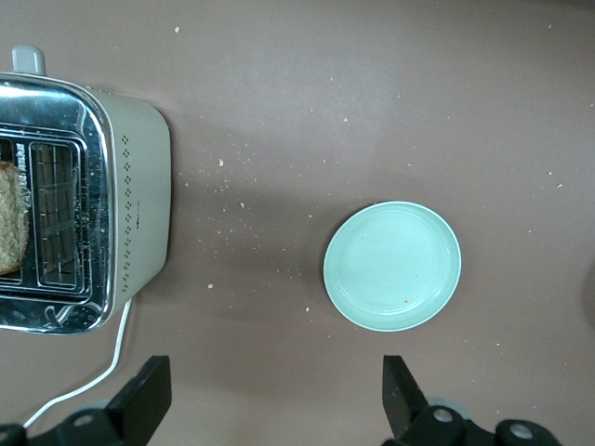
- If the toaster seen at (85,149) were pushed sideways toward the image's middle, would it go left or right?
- Right.
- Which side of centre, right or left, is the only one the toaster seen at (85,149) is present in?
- Left.
